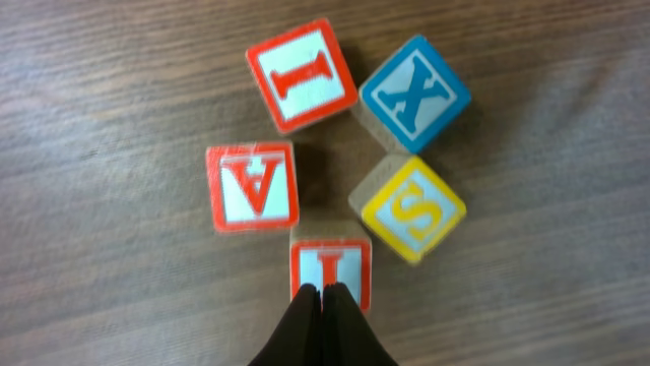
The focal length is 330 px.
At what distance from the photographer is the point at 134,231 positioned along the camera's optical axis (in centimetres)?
14.2

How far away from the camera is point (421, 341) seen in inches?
6.35

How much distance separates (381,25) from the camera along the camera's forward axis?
13.9cm

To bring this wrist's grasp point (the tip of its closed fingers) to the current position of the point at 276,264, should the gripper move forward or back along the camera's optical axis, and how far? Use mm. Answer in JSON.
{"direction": "forward", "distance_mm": 55}

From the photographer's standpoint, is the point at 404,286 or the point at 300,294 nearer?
the point at 300,294

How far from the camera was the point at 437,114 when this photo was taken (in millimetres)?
115

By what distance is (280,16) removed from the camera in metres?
0.135

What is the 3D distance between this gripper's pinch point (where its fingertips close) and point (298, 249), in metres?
0.025

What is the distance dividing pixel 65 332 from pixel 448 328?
17.8 cm

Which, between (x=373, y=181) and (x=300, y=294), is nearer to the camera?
(x=300, y=294)

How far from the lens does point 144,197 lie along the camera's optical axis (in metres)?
0.141

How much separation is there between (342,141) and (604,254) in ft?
0.471

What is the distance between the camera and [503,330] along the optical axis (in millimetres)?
164

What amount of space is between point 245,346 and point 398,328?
0.074 m

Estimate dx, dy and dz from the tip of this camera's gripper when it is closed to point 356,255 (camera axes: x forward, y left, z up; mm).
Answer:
(22, -12, 8)

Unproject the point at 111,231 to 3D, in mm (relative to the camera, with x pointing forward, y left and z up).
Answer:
(142, 93, -21)

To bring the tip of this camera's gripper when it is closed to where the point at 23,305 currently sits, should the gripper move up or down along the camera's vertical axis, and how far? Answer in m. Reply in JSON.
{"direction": "down", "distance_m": 0.020}

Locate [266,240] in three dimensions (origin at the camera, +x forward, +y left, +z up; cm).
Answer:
(14.8, 2.7, -2.5)

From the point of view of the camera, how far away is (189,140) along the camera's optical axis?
0.139m

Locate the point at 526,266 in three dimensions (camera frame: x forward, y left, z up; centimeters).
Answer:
(16.0, -9.8, -4.1)

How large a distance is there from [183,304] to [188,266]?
0.060 feet

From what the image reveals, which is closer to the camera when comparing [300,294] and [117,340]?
[300,294]

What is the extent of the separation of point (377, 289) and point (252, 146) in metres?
0.091

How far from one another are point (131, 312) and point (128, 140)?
77 mm

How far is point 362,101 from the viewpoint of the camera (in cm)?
11.4
